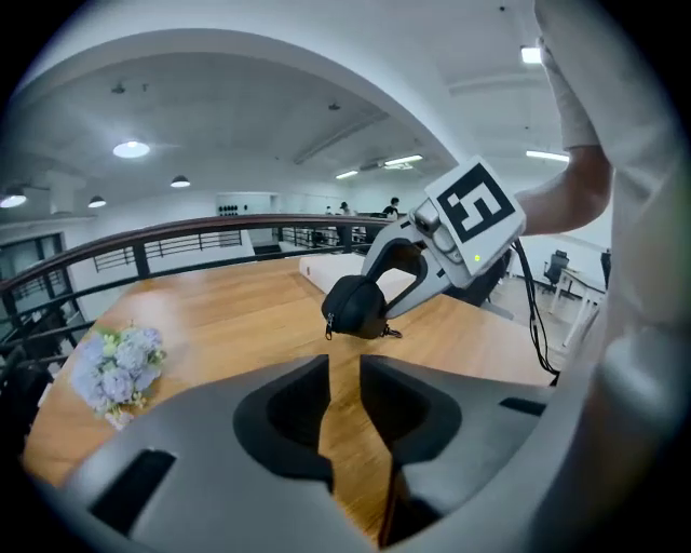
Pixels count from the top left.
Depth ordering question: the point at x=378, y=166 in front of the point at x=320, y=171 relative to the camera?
yes

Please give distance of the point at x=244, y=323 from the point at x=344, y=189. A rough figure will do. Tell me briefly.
About 6.7 m.

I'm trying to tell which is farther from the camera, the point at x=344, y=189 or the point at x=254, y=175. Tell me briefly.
The point at x=344, y=189, by depth.

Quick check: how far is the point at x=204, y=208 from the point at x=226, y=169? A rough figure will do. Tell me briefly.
approx 1.4 m

